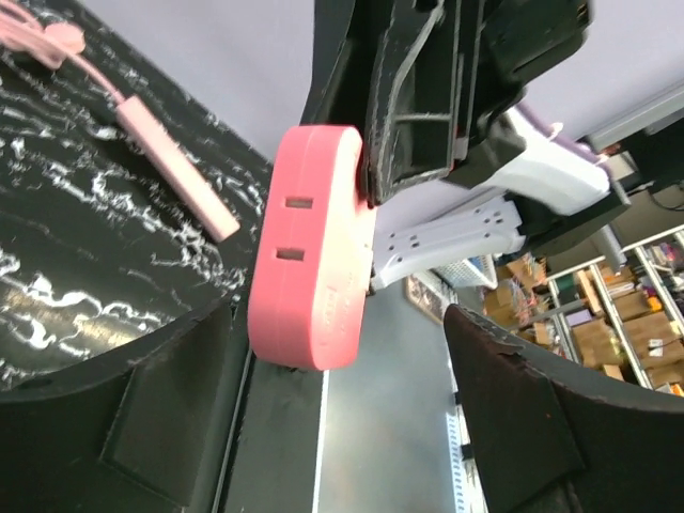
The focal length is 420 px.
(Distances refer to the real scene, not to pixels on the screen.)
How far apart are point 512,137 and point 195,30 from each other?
0.540 metres

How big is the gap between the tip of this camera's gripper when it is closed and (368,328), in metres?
0.610

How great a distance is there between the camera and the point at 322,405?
1.895 ft

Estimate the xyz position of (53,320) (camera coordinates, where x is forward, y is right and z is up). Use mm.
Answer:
(373, -262, -54)

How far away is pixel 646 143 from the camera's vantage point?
2.634 ft

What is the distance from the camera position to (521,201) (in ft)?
1.619

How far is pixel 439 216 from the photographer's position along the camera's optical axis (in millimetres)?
923

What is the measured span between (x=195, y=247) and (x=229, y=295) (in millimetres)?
75

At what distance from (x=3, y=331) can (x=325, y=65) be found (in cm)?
36.3

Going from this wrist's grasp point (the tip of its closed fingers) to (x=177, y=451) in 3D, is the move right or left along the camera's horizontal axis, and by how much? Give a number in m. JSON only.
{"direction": "left", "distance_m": 0.040}

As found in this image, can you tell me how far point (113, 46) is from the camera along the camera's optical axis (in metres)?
0.571

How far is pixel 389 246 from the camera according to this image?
1.722 feet

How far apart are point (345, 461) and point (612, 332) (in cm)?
372.9

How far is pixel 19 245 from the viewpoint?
378 millimetres

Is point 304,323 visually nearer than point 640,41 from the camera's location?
Yes

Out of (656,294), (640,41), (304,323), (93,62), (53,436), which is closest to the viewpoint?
(53,436)

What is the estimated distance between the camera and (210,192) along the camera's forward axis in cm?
52.8

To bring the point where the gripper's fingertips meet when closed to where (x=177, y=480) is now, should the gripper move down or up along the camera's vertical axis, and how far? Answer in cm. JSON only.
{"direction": "down", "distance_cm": 3.7}

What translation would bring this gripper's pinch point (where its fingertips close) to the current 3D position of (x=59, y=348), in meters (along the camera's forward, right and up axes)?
(0.218, -0.251, -0.060)

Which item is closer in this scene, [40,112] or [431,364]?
[40,112]

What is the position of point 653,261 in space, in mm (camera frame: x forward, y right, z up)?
(3649, 2745, -8)

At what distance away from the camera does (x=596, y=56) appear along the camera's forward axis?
0.634 metres

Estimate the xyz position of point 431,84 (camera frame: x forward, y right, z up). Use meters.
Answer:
(0.167, 0.035, 0.071)

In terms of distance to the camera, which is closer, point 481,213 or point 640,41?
point 481,213

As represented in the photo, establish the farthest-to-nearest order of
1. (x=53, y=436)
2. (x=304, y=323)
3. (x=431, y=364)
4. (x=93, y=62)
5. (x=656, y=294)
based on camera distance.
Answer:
(x=656, y=294)
(x=431, y=364)
(x=93, y=62)
(x=304, y=323)
(x=53, y=436)

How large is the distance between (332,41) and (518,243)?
1.340 ft

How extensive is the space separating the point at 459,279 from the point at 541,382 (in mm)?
1050
